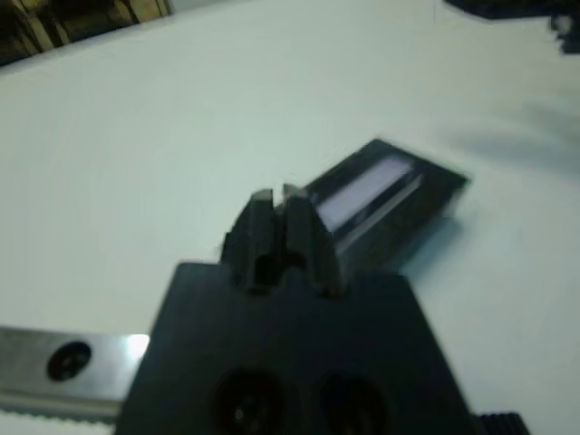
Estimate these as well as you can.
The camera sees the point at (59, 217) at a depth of 17.6 centimeters.
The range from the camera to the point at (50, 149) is 21.8 centimeters.
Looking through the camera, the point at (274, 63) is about 29.7 centimeters away.
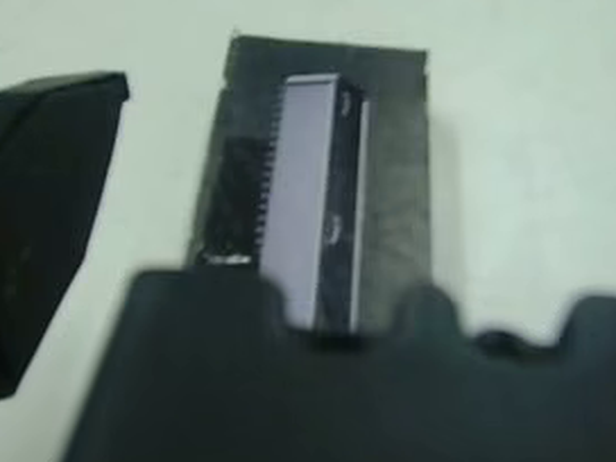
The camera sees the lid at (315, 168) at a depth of 16.4 centimeters.
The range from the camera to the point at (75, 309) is 19.6 centimeters.
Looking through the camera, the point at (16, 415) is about 18.6 centimeters away.
